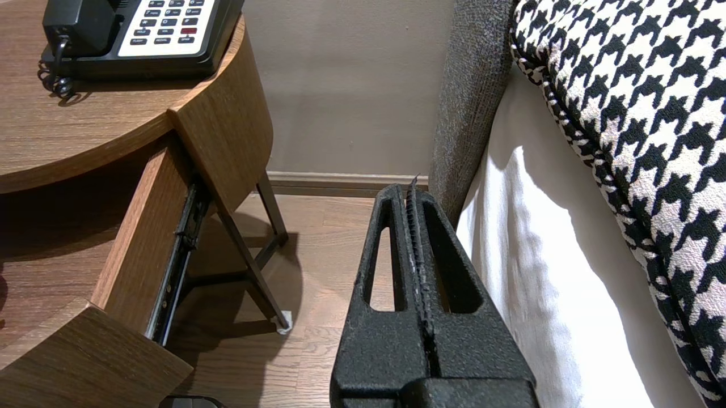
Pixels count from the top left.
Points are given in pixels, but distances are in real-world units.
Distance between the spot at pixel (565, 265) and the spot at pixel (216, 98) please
Close to 33.9 centimetres.
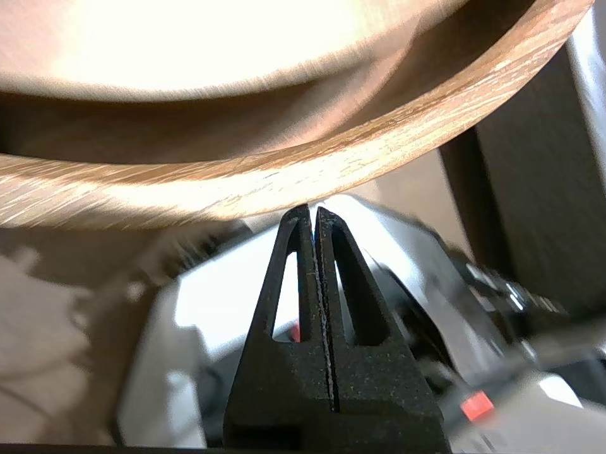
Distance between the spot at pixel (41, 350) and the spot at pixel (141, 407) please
Close to 28.6 centimetres.
